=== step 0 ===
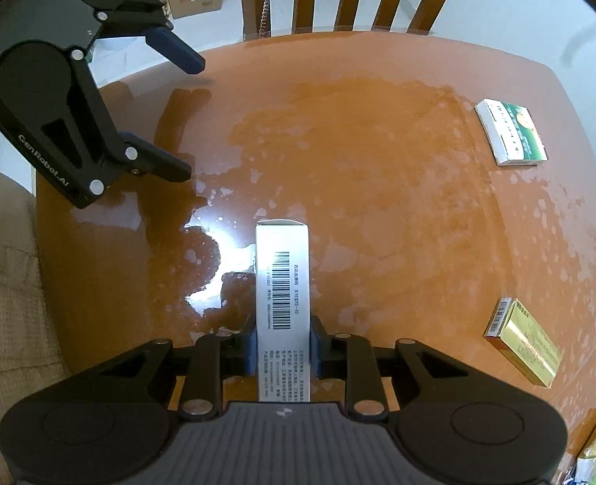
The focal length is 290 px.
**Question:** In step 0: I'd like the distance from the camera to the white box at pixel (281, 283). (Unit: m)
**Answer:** 0.11 m

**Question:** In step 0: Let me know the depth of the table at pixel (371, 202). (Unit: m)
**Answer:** 0.18 m

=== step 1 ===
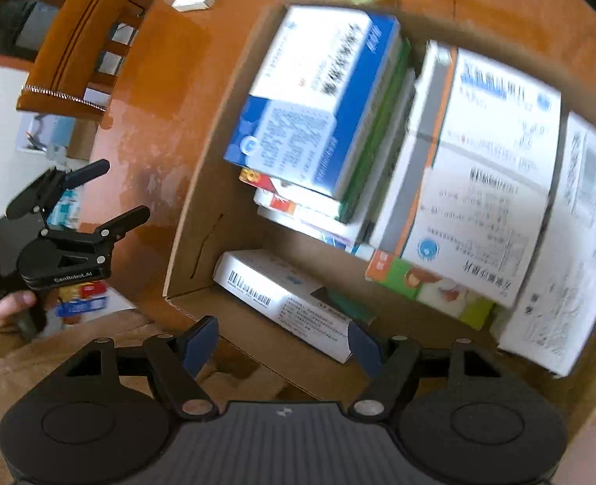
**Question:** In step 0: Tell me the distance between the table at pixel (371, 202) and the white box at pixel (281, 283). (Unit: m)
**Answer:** 0.10 m

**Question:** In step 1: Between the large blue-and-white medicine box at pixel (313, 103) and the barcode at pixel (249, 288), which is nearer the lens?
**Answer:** The large blue-and-white medicine box

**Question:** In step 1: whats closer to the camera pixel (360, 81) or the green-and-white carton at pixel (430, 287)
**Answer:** Pixel (360, 81)

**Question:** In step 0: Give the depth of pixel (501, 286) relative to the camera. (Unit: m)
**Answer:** 0.19 m

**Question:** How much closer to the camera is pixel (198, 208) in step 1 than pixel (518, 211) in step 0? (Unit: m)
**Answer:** 0.03 m

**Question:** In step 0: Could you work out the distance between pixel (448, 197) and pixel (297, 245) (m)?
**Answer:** 0.14 m

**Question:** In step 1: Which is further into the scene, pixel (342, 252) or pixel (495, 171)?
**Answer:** Pixel (342, 252)

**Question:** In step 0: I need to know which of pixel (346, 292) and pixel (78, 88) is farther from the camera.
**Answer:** Pixel (346, 292)

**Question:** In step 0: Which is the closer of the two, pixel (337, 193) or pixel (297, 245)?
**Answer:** Pixel (297, 245)

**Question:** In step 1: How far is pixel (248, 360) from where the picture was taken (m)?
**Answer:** 0.26 m

